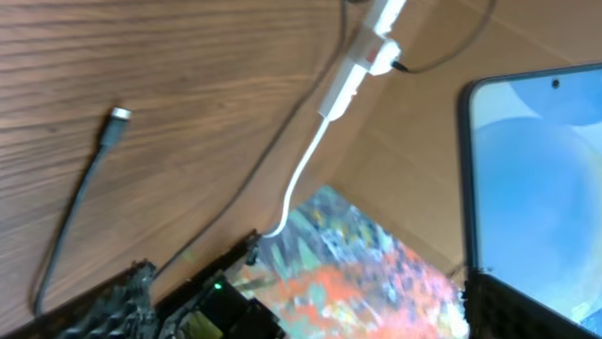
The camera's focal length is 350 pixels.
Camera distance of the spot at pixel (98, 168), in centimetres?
24.7 centimetres.
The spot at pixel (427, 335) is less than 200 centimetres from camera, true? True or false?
True.
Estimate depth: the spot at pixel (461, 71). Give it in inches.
30.9 inches.
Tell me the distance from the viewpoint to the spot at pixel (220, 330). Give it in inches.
21.2 inches.
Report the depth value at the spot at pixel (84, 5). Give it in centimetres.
16.9 centimetres.
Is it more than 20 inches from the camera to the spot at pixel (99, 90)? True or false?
False.
